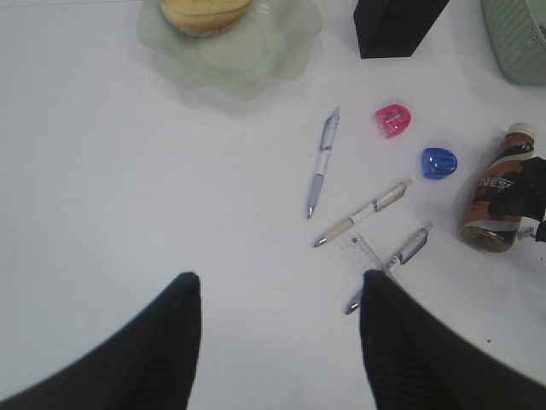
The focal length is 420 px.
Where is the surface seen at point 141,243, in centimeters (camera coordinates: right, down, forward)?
(-14.8, 5.8, 47.0)

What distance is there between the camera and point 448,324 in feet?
1.570

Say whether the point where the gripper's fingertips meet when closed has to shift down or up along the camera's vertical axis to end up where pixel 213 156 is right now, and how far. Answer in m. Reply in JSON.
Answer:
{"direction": "up", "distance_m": 0.073}

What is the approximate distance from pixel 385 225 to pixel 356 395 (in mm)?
189

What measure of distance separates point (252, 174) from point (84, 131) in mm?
204

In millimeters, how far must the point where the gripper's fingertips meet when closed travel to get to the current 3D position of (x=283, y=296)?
358

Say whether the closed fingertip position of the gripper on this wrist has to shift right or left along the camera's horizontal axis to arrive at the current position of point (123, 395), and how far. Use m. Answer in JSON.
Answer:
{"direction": "left", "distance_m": 0.025}

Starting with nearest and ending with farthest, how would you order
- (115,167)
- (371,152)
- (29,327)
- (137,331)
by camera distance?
(137,331), (29,327), (115,167), (371,152)

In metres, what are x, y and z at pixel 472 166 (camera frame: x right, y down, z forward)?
(0.251, -0.032, 0.535)

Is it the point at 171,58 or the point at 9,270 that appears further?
the point at 171,58

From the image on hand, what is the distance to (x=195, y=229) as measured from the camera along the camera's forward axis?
0.480 m

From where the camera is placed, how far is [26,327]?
437 mm

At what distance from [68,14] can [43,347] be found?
39.8 cm

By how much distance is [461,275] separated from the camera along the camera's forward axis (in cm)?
49.5

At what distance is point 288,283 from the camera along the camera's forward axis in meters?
0.473

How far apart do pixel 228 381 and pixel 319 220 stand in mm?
200

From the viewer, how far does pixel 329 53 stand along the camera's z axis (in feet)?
1.838

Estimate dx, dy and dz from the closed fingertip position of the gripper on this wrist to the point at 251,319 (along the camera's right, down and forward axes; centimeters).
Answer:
(-2.7, 10.8, 33.8)

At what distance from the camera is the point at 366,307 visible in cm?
11.2

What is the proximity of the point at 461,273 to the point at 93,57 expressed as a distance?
51.6 cm

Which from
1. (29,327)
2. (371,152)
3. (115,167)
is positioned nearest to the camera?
(29,327)

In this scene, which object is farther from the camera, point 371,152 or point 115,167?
point 371,152

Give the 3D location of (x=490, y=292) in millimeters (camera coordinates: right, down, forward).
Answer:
(253, 118, 493)

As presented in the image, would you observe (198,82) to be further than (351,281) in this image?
Yes

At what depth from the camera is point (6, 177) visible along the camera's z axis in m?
0.476

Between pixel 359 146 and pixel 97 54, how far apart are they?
34.7 cm

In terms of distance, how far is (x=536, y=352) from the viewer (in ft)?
1.576
